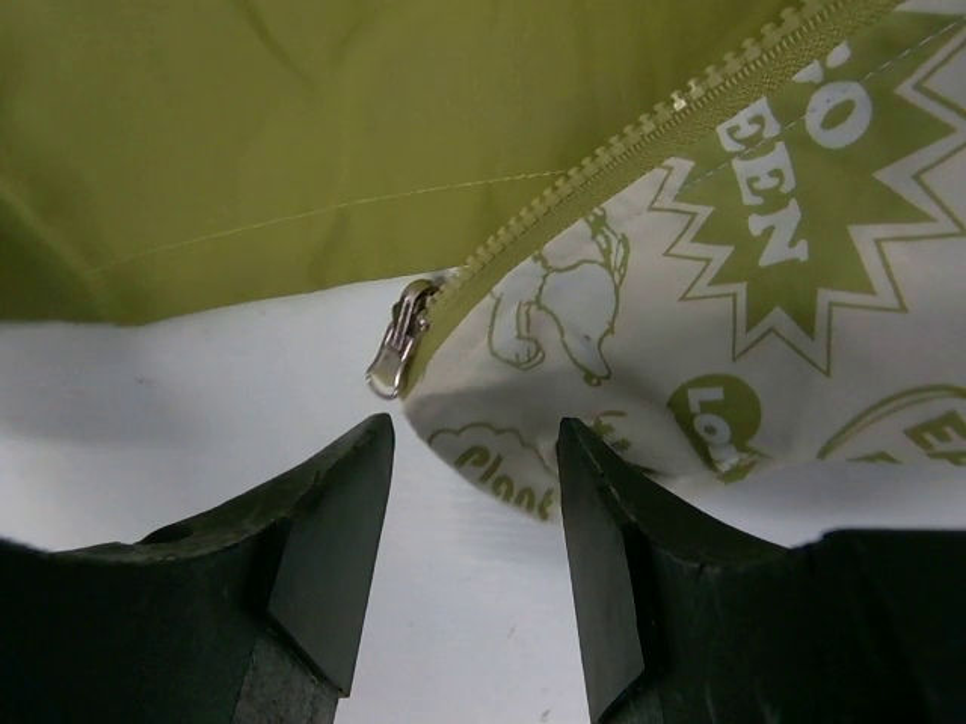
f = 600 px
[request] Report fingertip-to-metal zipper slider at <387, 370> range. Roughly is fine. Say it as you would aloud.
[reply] Three centimetres.
